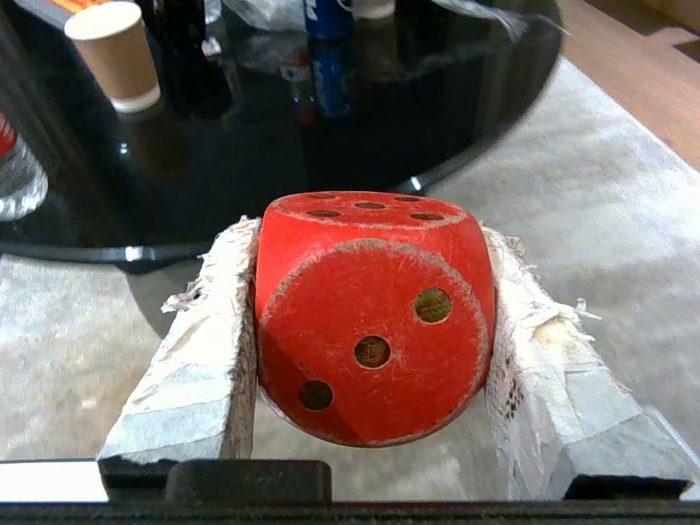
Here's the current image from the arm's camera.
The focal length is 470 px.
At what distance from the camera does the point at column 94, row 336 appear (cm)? Around 84.8 cm
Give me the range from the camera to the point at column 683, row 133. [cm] Around 114.8 cm
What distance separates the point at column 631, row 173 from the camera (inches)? Around 41.8 in
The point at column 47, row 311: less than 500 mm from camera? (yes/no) No
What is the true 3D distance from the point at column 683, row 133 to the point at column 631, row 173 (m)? Around 0.220 m
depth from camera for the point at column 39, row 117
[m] Around 0.547 m
